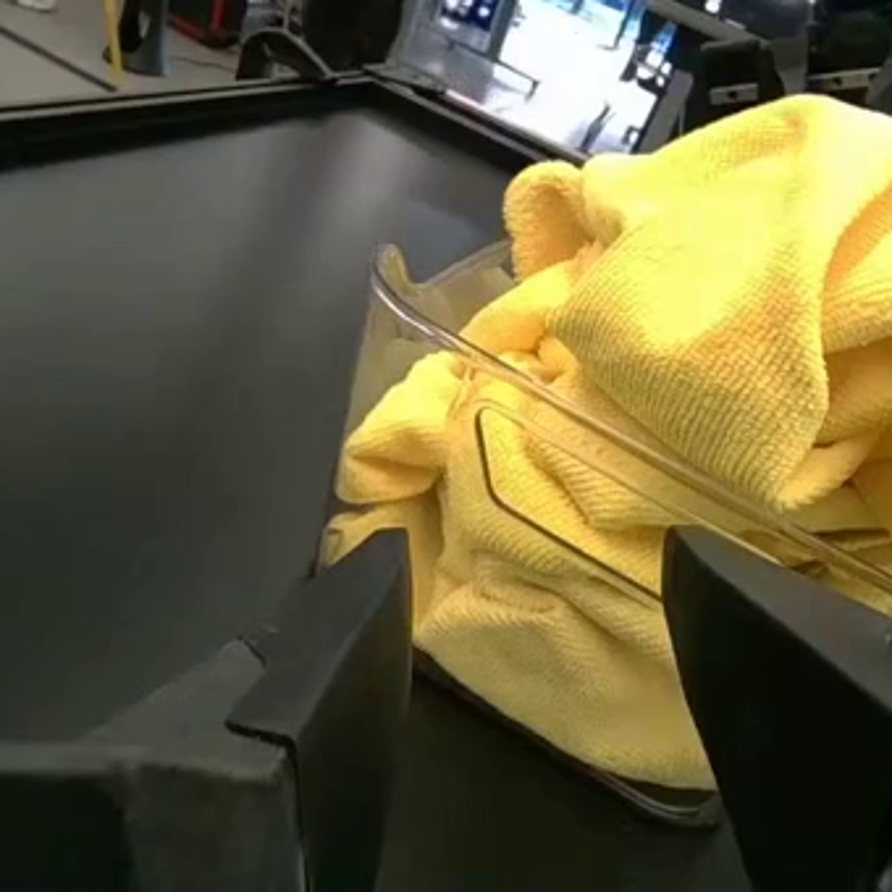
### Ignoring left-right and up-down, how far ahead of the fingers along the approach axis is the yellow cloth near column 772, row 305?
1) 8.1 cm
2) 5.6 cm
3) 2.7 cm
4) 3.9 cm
1

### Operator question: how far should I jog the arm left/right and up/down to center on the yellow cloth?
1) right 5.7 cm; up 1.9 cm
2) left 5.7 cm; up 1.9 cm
1

